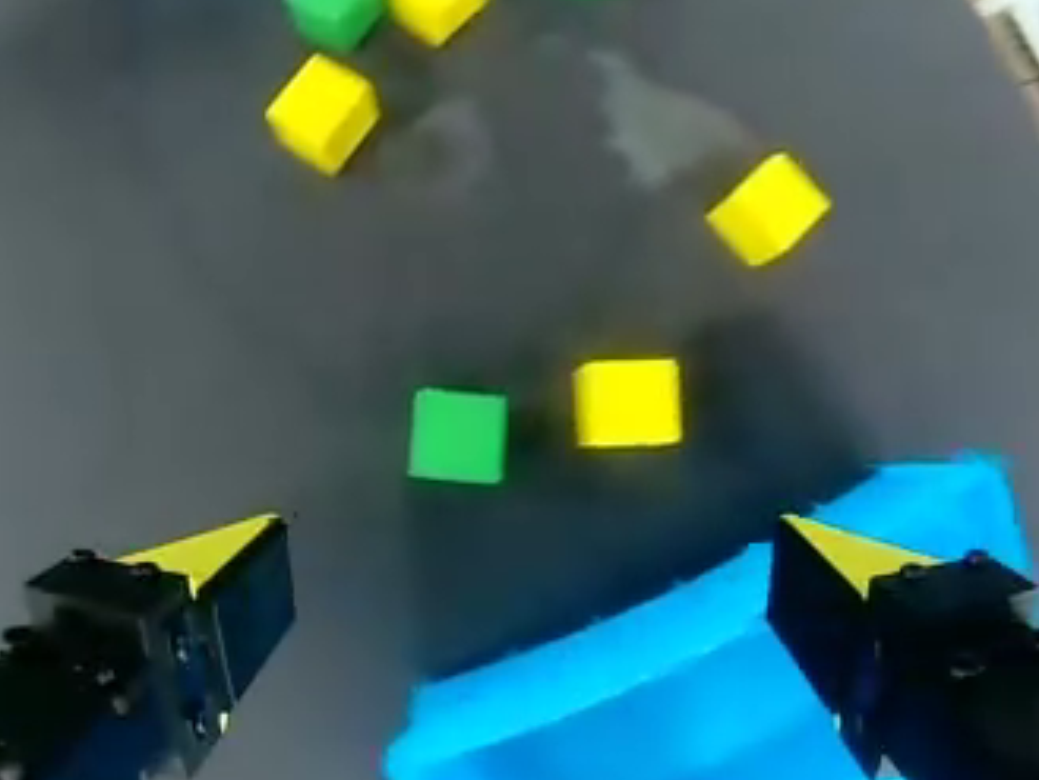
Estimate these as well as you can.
Placing cropped thumbnails of the yellow cube at <775, 206> and the green cube at <459, 427> side by side in their original left-to-right order, which would be at the left end, the green cube at <459, 427> or the yellow cube at <775, 206>?
Answer: The green cube
An instruction says 'move ___ from the yellow cube at <775, 206> to reach the green cube at <459, 427>' in the camera's view. Which word would make it wrong, left or right?
Answer: Right
